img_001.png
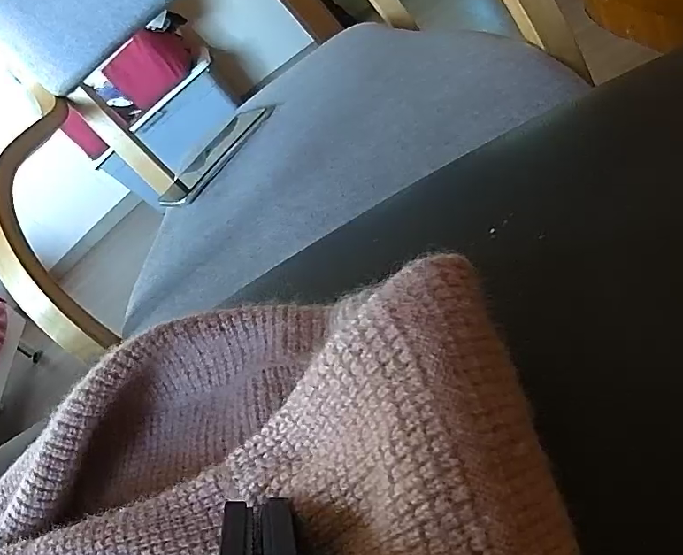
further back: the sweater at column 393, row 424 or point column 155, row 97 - Point column 155, row 97
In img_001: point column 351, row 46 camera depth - 61 centimeters
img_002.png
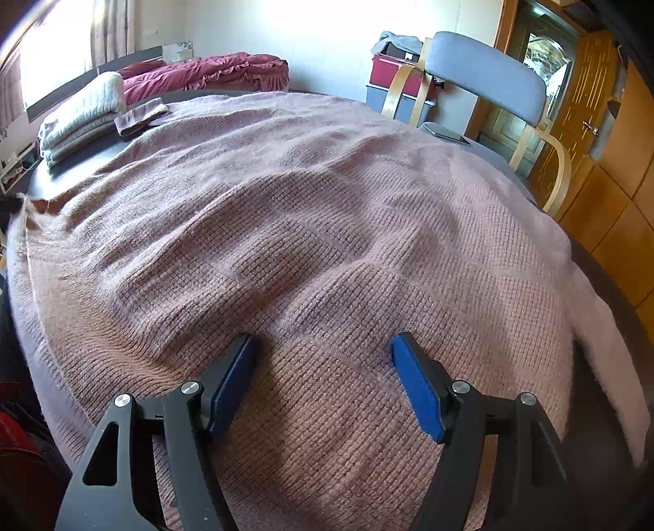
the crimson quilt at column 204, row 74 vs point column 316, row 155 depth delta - 69 centimeters
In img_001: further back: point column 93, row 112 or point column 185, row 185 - Point column 93, row 112
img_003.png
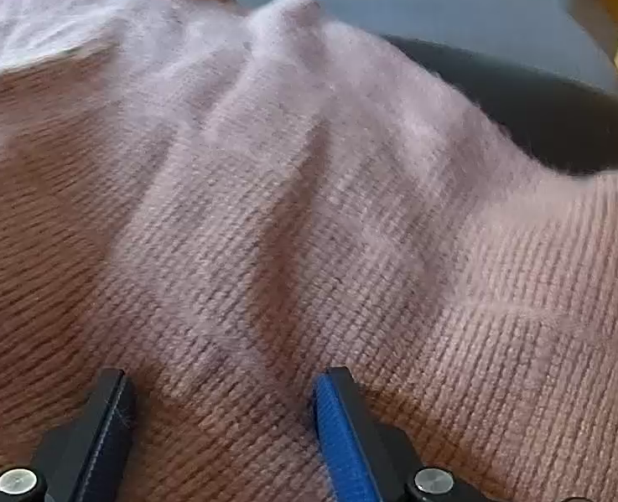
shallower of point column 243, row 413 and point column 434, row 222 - Point column 243, row 413
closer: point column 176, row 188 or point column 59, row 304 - Point column 59, row 304
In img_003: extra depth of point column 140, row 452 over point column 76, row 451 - 2 centimeters
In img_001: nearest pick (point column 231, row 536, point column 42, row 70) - Point column 231, row 536
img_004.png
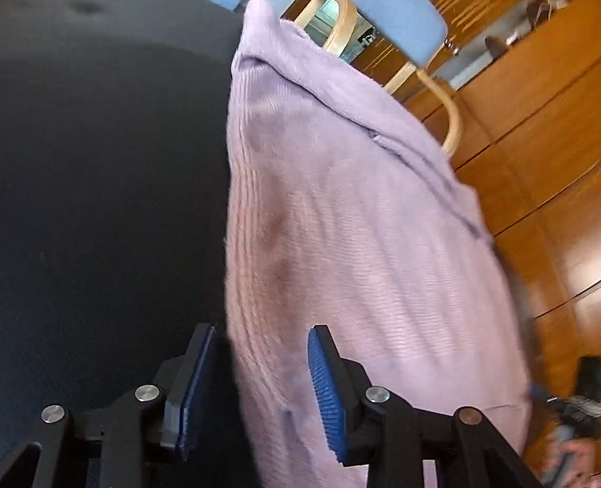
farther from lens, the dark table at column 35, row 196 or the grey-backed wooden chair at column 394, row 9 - The grey-backed wooden chair
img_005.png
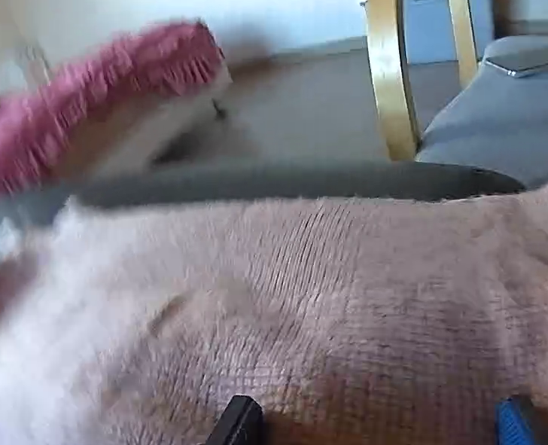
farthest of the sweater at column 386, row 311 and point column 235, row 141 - Point column 235, row 141
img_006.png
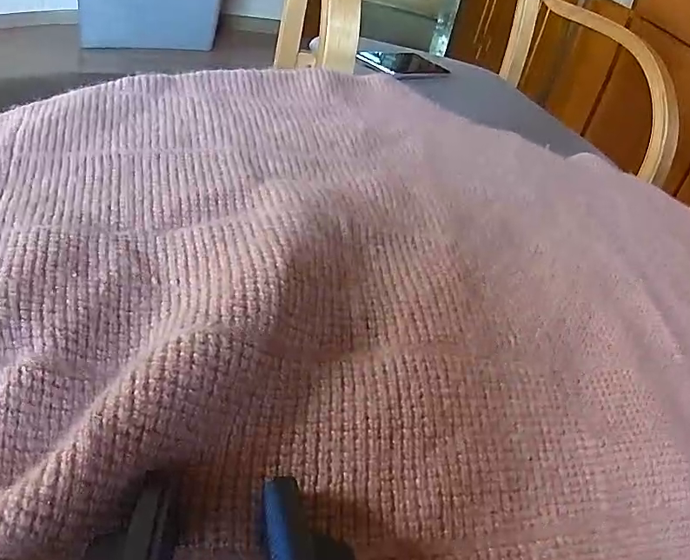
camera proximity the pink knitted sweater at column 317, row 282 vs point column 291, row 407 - Point column 291, row 407
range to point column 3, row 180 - 17 centimeters
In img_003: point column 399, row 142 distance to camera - 18 centimeters
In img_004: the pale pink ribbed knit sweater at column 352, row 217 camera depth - 23 centimeters
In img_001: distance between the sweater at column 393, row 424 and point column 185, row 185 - 55 centimeters
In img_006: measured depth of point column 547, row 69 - 171 centimeters
